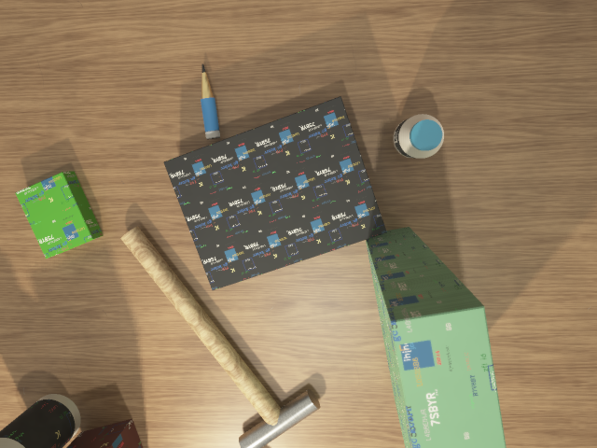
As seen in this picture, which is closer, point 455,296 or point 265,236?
point 455,296

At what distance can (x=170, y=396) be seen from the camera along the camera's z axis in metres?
0.659

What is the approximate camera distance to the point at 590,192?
58.2 cm

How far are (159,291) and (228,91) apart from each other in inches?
10.39

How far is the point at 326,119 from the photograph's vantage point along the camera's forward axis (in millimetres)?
538

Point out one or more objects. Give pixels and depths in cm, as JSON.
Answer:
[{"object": "hammer", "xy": [222, 350], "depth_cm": 61.9}, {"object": "box", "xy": [276, 194], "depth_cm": 55.3}, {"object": "marker", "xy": [209, 108], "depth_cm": 58.8}]

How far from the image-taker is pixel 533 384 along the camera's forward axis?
61.8 centimetres

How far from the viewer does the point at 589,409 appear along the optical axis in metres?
0.616

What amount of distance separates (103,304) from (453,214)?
453 mm

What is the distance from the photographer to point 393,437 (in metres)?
0.642

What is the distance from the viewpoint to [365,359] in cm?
63.1

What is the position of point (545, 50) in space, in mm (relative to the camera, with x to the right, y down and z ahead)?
(276, -193, 565)

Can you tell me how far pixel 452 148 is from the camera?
588 millimetres

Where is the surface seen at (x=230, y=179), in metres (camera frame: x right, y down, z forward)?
(-0.074, -0.049, 0.555)

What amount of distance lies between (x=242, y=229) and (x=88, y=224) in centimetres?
19.9

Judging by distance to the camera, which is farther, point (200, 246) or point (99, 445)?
point (99, 445)

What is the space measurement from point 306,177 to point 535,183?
269mm

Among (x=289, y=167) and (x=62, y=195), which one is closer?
(x=289, y=167)
